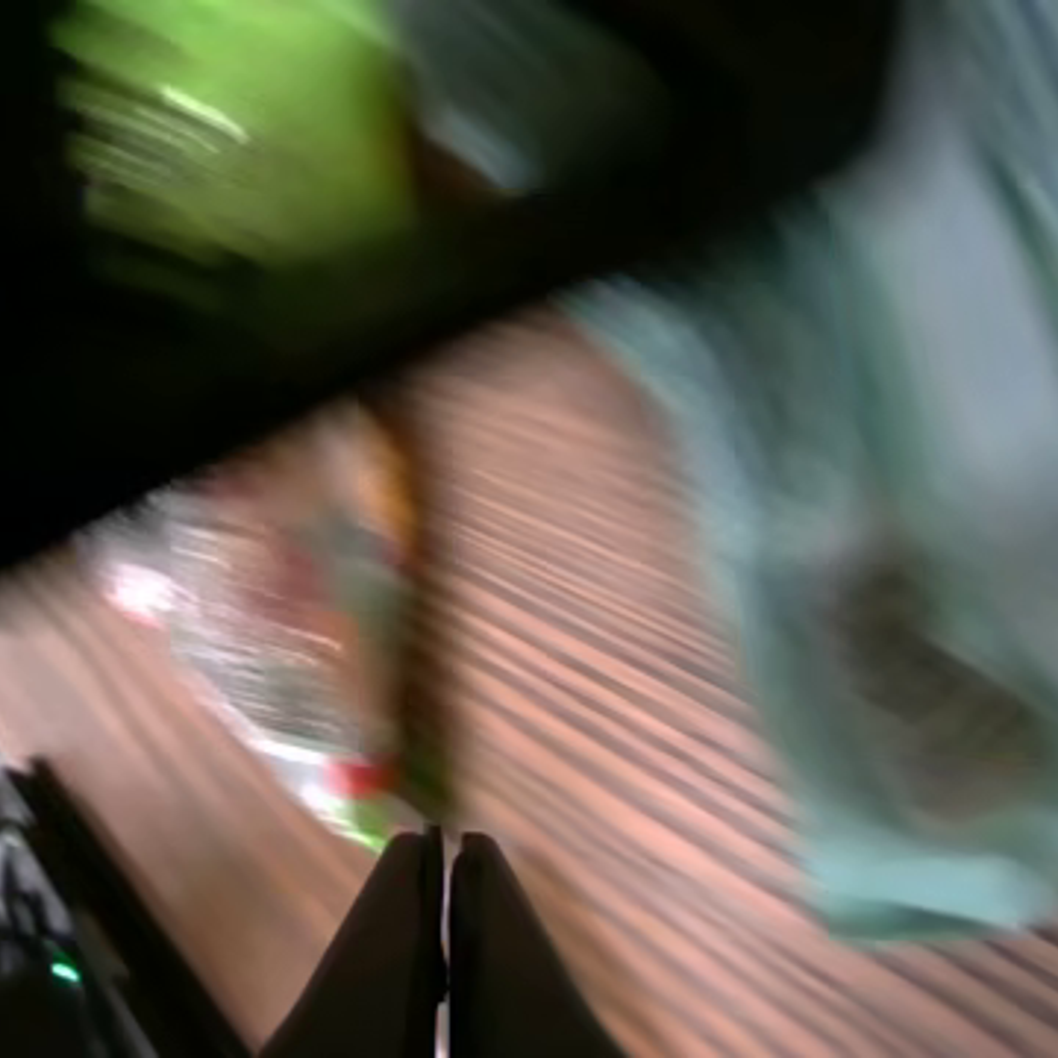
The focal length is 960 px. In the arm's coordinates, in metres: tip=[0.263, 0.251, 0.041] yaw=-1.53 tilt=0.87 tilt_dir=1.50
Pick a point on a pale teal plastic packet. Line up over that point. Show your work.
Pale teal plastic packet: pixel (1018, 380)
Where the gripper would land: (731, 714)
Offset right in the image ≈ 0.027 m
Offset up in the image ≈ 0.048 m
Image right, in the arm's axes = (cos(yaw), sin(yaw)) = (cos(-1.53), sin(-1.53)) = (0.041, -0.999)
Image up, in the arm's axes = (-sin(yaw), cos(yaw)) = (0.999, 0.041)
Move = offset right · image right + offset up · image up = 0.027 · (0.041, -0.999) + 0.048 · (0.999, 0.041) = (0.049, -0.025) m
Goal = tip + move = (0.263, 0.251) + (0.049, -0.025) = (0.312, 0.226) m
Length of the move = √(0.049² + (-0.025)²) = 0.055 m
Already lined up (within 0.02 m)? 0.055 ≥ 0.02, so no
